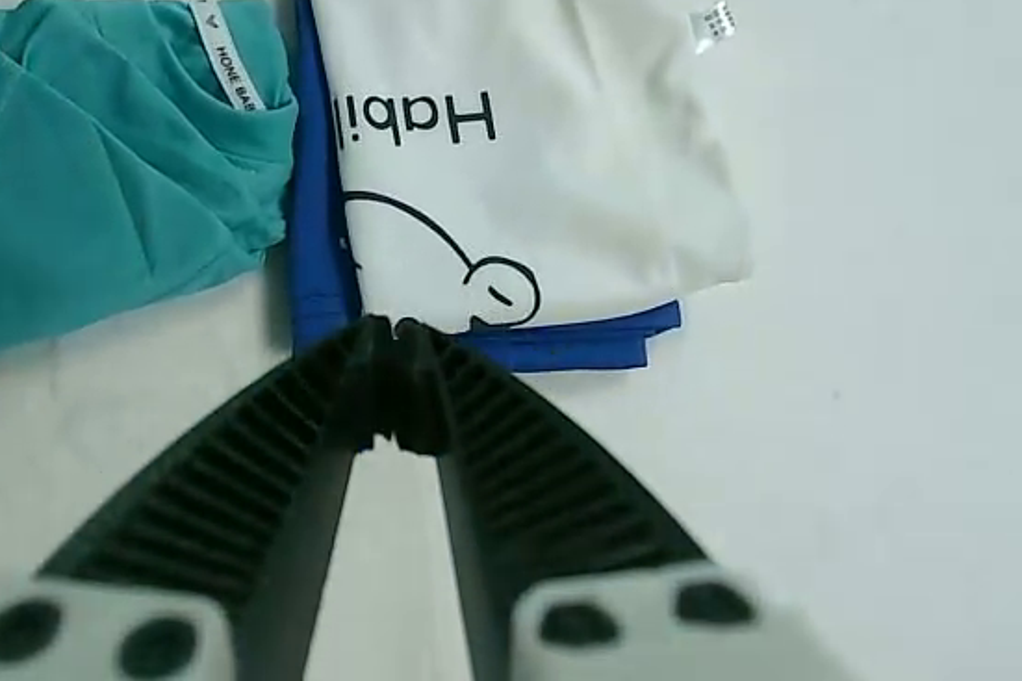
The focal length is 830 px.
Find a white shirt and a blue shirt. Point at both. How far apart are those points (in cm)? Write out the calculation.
White shirt: pixel (522, 145), depth: about 30.2 cm
Blue shirt: pixel (321, 256), depth: about 29.2 cm
Gap in the image plane: about 8.1 cm
Depth gap = 30.2 - 29.2 = 1.0 cm
Total distance = sqrt(gap in the image plane^2 + depth gap^2) = sqrt(8.1^2 + 1.0^2) = 8.2 cm
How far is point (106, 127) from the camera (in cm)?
27.6
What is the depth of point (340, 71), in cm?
29.9
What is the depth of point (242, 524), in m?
0.09
